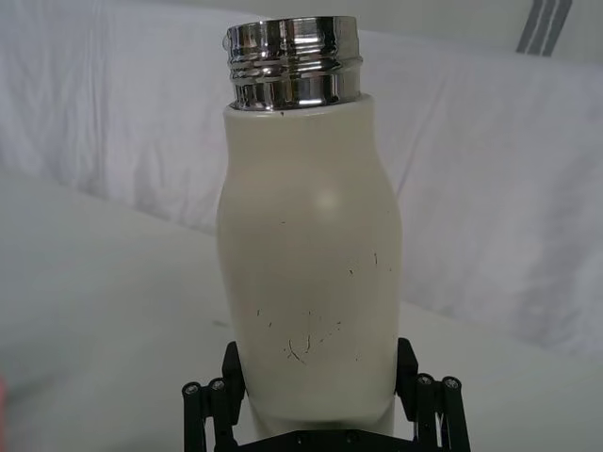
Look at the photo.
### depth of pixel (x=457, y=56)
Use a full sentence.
The depth of pixel (x=457, y=56) is 422 mm.

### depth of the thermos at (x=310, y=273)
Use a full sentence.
The depth of the thermos at (x=310, y=273) is 119 mm.

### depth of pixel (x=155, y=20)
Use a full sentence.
The depth of pixel (x=155, y=20) is 541 mm.

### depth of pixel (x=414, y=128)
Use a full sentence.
The depth of pixel (x=414, y=128) is 454 mm.

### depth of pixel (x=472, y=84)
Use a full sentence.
The depth of pixel (x=472, y=84) is 422 mm.

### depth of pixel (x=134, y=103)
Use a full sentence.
The depth of pixel (x=134, y=103) is 598 mm.

